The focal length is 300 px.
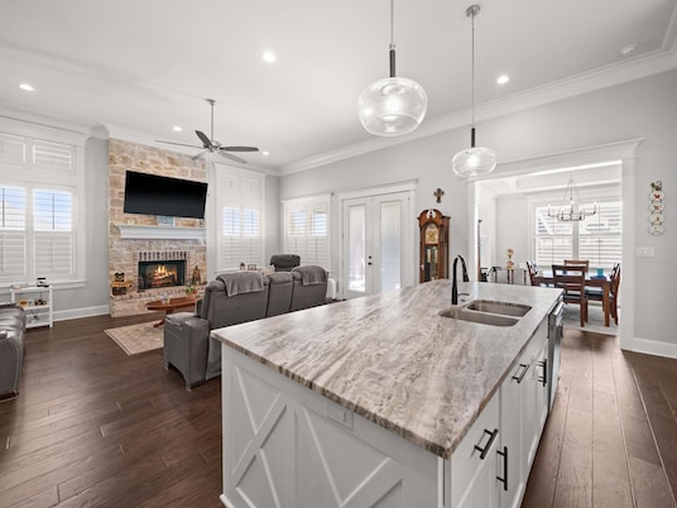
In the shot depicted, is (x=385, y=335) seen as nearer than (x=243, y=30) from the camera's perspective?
Yes

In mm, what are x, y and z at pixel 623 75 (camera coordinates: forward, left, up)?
(3312, -3286, 2056)

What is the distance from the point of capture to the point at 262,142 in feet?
20.2

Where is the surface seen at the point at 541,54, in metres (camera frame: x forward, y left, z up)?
(3.19, -2.23, 2.18)

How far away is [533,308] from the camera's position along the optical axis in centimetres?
193

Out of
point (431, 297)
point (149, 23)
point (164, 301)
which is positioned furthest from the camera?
point (164, 301)

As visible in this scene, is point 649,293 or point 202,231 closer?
point 649,293

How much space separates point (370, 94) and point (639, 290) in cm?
392

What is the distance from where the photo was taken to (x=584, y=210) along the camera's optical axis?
6.17m

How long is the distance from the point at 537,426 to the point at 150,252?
21.3 ft

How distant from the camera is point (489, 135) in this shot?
14.2ft

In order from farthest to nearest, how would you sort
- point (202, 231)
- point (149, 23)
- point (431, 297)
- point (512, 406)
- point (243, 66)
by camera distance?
point (202, 231) > point (243, 66) > point (149, 23) > point (431, 297) > point (512, 406)

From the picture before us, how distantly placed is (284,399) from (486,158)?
2.51m

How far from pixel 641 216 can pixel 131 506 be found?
5115 mm

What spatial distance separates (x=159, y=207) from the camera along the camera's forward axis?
5.98 m

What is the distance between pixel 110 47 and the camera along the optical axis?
3290 mm

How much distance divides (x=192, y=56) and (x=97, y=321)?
14.4 feet

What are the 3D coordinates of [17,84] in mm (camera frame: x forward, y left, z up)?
(4078, 4149, 2199)

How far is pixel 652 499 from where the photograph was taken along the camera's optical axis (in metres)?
1.44

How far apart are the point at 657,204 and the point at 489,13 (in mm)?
2771

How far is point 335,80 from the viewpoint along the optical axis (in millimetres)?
3817

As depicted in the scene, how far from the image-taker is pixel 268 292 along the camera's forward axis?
11.2 ft

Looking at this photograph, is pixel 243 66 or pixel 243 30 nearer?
pixel 243 30
